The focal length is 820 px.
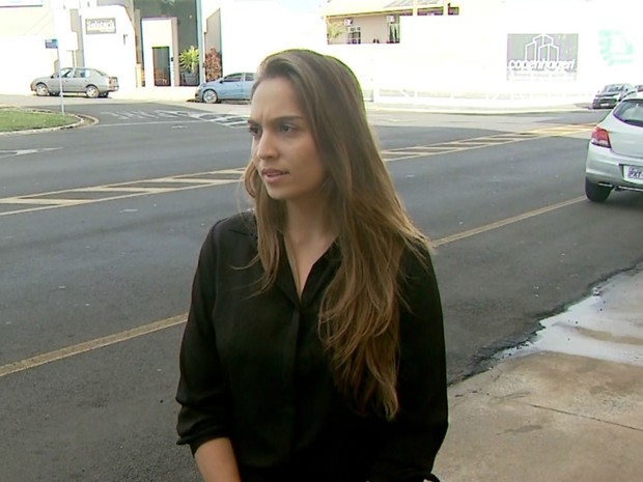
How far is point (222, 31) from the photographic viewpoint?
151 feet

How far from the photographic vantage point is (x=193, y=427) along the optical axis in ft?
6.61

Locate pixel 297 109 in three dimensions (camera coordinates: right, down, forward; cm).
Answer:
(-6, -30, 186)

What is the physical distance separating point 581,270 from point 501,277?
0.93 meters

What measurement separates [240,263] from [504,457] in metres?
2.60

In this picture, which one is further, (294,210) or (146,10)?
(146,10)

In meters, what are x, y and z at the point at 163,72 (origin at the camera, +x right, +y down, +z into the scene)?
(-9.64, -10.30, 49.94)

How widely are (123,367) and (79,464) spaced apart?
51.8 inches

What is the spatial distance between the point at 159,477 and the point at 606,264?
5.86 metres

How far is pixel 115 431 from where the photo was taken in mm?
4449

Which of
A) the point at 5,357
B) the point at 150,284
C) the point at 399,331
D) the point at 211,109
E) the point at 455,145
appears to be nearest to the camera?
the point at 399,331

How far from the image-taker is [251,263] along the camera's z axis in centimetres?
198

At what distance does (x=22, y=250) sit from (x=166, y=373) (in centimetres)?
392

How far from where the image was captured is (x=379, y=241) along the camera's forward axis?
6.26 ft

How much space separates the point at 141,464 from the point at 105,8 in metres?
48.2

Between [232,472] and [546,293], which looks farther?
[546,293]

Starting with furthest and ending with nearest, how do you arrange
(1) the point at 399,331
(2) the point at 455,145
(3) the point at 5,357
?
1. (2) the point at 455,145
2. (3) the point at 5,357
3. (1) the point at 399,331

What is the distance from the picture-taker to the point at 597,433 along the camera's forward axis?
4.37 metres

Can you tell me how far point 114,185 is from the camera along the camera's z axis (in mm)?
13164

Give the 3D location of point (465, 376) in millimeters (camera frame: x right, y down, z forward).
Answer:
(938, 887, 5352)

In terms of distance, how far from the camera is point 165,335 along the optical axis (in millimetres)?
5996

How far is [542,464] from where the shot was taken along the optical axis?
4.03 meters

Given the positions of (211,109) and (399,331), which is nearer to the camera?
(399,331)
